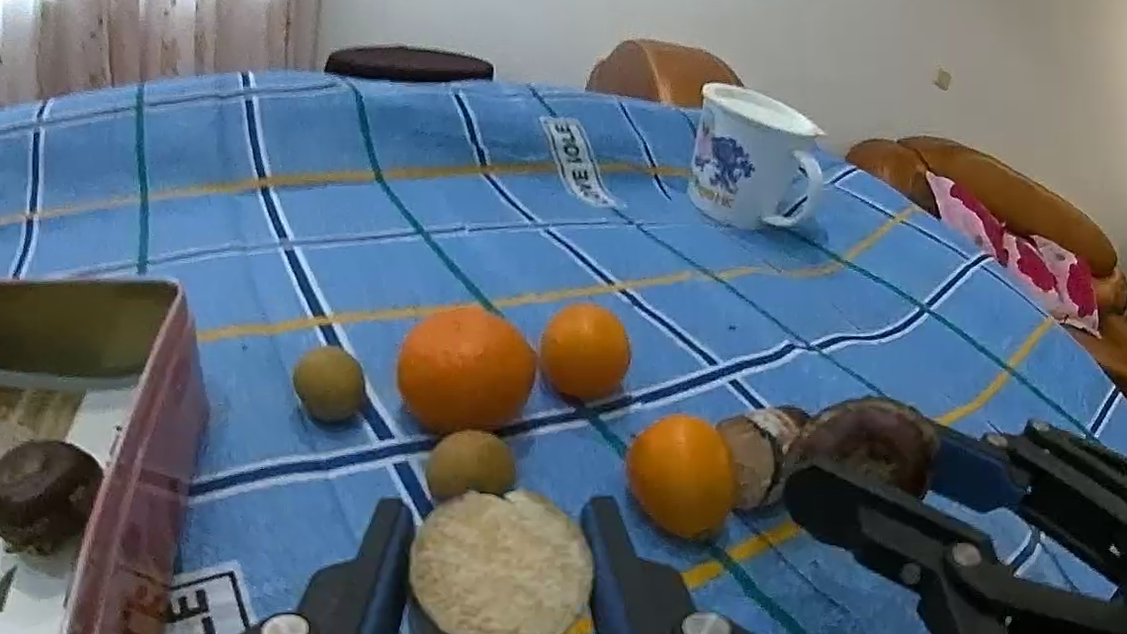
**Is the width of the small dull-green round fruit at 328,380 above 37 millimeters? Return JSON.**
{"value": false}

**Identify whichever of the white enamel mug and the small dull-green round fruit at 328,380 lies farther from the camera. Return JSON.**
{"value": "white enamel mug"}

